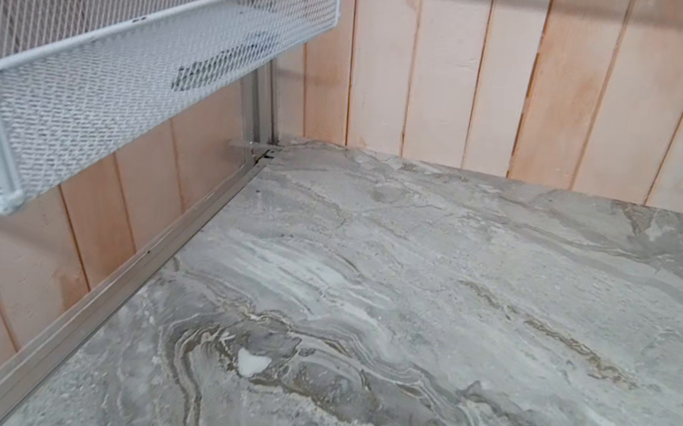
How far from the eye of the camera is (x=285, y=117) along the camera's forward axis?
56.3 centimetres

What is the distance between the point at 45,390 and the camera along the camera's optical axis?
257 millimetres

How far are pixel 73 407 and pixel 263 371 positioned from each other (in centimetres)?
10.0

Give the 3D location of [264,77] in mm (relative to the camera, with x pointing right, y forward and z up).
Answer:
(-84, 522, 137)

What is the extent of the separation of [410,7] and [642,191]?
0.935 ft

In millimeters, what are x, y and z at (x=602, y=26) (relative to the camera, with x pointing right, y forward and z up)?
(234, 430, 156)

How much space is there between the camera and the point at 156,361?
27.7 cm

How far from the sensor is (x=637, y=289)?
13.90 inches

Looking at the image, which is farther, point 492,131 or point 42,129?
point 492,131

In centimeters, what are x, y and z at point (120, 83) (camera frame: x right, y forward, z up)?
(-8.8, 19.2, 4.8)

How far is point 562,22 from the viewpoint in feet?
1.436

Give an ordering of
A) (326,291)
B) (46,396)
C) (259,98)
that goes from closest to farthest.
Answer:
(46,396) < (326,291) < (259,98)

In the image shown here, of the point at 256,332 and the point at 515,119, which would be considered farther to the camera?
the point at 515,119

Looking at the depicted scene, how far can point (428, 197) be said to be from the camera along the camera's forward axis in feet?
1.451

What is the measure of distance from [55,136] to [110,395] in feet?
0.490

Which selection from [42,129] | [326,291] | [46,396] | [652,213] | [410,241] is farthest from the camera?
[652,213]

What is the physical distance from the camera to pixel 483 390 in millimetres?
272

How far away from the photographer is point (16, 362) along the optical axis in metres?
0.271

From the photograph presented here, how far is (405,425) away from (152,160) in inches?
11.53

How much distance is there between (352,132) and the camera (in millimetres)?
544

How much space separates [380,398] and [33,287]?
0.252 meters

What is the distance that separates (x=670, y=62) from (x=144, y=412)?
1.595 ft

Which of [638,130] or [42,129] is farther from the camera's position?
[638,130]
